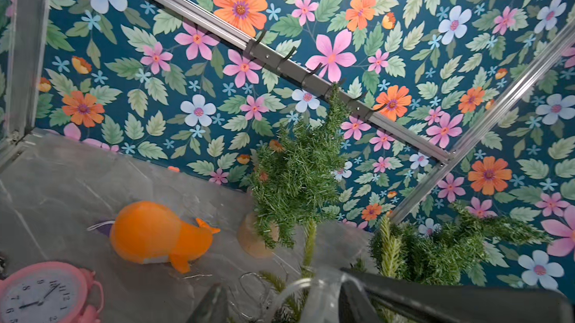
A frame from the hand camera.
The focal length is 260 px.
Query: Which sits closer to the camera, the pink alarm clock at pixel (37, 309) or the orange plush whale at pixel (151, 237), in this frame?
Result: The pink alarm clock sits closer.
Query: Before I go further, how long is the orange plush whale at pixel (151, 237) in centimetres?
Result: close to 17.4 cm
